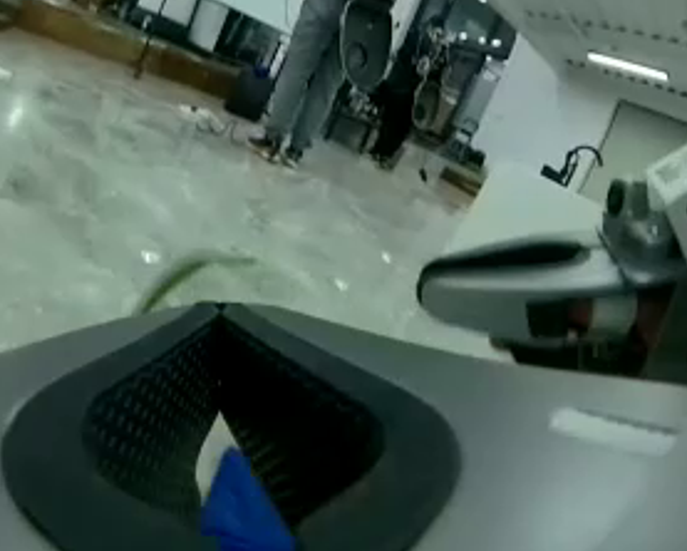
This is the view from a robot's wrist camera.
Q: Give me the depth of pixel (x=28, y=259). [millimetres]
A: 547
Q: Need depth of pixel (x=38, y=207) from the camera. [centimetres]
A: 65.1
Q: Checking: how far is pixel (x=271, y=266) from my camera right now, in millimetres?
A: 1053
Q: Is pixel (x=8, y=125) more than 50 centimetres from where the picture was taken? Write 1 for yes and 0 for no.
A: 1
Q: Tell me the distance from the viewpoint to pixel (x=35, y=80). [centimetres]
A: 113.5
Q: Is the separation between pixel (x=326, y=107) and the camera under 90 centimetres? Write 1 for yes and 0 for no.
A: 0
